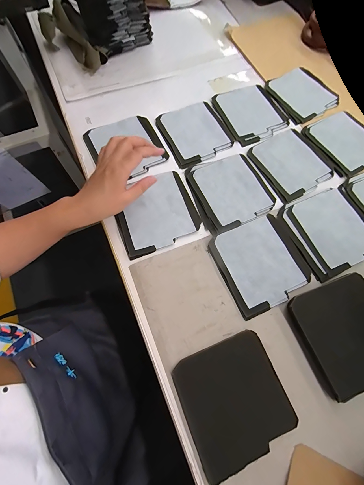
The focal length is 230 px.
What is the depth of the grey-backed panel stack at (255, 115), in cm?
49.4
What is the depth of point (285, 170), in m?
0.446
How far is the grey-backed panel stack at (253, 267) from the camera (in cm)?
37.4
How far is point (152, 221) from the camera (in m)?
0.387
